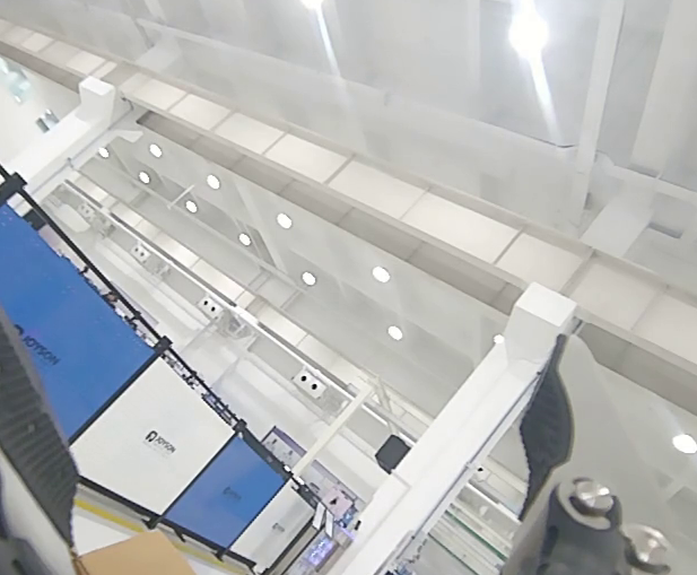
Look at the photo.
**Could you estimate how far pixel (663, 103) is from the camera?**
7.53 m.

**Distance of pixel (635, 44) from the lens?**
7.25 m.

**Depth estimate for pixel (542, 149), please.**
9.15 m.

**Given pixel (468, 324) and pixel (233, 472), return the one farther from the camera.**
Pixel (468, 324).

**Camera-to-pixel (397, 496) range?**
8.42 m.

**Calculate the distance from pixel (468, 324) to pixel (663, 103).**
5.18 m.

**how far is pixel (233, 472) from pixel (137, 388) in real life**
1.90 m.

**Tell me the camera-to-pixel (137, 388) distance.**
3.51 m.

